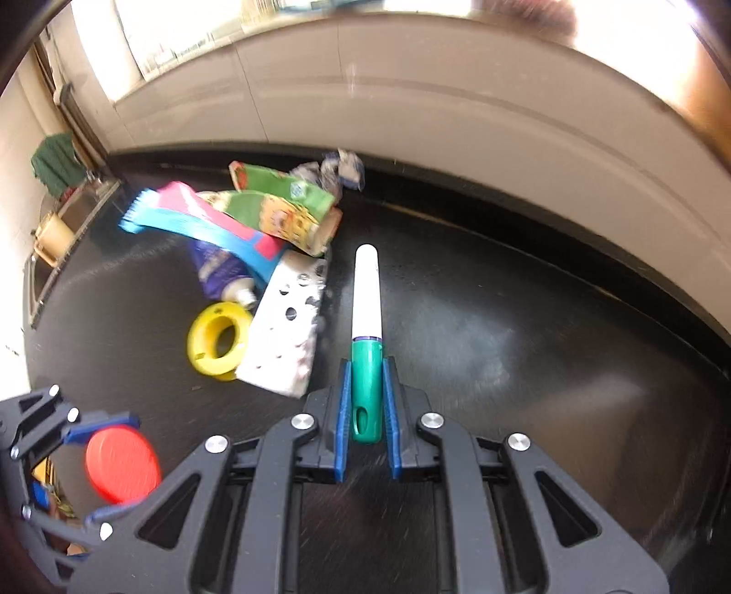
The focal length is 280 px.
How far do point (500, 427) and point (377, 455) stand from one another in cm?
8.1

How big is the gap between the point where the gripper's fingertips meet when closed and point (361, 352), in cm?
1.7

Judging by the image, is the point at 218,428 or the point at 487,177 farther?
the point at 487,177

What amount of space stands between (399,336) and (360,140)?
0.550ft

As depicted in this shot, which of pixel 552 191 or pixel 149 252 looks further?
pixel 149 252

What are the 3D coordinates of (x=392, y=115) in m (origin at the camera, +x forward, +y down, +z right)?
(0.181, -0.141, 0.019)

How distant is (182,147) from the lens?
0.31m

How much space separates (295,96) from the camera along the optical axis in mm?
195

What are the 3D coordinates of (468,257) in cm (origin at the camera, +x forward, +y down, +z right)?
(21.5, -3.5, 8.2)

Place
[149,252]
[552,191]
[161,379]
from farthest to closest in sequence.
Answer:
[149,252] > [161,379] > [552,191]

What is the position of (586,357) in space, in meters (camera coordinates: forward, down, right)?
(0.165, 0.044, 0.169)

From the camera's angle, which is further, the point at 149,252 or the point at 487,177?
the point at 149,252

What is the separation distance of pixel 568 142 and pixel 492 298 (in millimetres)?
130

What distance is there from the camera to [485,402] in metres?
0.16

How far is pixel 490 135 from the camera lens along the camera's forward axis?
0.518ft

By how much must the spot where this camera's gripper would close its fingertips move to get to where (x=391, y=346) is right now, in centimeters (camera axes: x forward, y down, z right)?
(5.8, -0.6, 1.5)

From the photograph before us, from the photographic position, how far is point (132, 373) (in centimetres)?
19.1

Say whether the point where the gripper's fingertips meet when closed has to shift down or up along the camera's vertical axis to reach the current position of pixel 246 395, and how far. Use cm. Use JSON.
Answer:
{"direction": "down", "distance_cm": 3.1}

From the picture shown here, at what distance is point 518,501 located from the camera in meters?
0.05

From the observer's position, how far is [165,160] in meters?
0.36

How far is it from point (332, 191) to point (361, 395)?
17.5 cm

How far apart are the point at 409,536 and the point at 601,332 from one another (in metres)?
0.21

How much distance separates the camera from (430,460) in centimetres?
6.7

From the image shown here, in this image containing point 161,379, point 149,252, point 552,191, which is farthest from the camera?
point 149,252

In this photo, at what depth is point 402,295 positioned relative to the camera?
0.669 ft

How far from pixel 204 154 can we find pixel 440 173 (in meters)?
0.32

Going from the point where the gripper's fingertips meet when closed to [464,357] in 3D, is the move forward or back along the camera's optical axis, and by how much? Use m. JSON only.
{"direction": "forward", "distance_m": 0.050}
